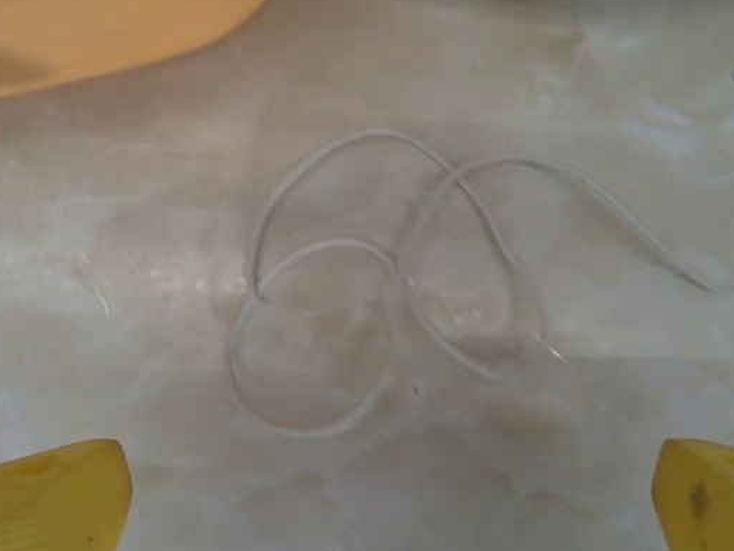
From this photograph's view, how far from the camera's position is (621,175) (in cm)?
14.0

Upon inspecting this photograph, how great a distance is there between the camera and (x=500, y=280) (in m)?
0.139

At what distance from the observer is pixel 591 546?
14.2 cm

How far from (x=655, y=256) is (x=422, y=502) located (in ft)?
0.283

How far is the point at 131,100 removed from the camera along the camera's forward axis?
0.132m

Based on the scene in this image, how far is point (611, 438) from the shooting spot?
0.142 metres

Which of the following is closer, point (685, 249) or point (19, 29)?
point (19, 29)

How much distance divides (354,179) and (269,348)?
0.150 ft

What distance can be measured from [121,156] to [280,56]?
45 millimetres

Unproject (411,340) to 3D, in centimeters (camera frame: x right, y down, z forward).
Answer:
(1.1, 1.6, 13.8)

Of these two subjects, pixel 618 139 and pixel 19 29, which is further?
pixel 618 139

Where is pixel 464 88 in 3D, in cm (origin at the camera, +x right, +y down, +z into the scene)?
(2.4, -4.6, 13.7)

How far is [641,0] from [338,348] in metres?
0.118

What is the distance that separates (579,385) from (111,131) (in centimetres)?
13.0

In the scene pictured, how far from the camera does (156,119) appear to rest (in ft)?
0.435

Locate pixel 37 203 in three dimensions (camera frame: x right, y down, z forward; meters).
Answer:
(-0.077, -0.017, 0.132)

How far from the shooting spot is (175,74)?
0.434 ft

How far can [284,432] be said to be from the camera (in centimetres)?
13.7

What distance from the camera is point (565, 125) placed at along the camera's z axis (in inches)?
5.45

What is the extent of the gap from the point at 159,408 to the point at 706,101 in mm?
158

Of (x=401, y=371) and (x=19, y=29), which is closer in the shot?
(x=19, y=29)
